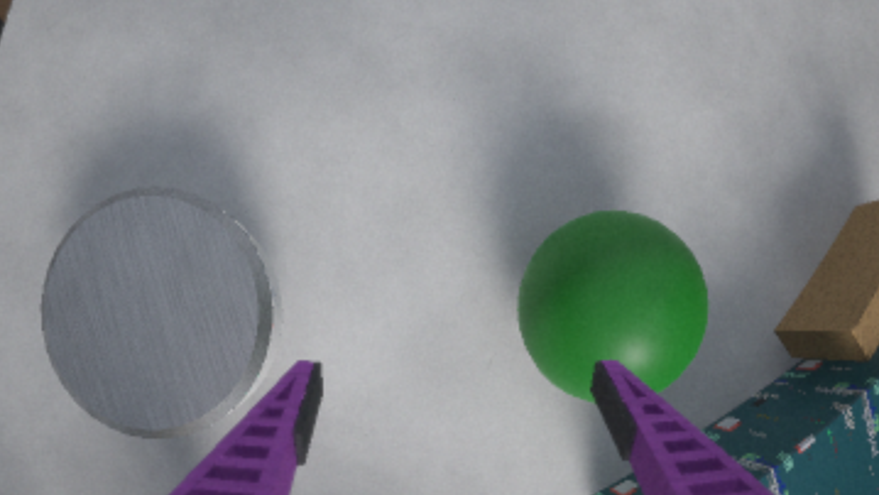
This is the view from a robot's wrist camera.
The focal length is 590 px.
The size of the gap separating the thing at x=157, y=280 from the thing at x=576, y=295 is 0.081 meters.
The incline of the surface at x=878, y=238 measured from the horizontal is 90 deg.
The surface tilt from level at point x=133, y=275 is 0 deg.
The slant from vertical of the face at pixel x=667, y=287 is 80 deg.
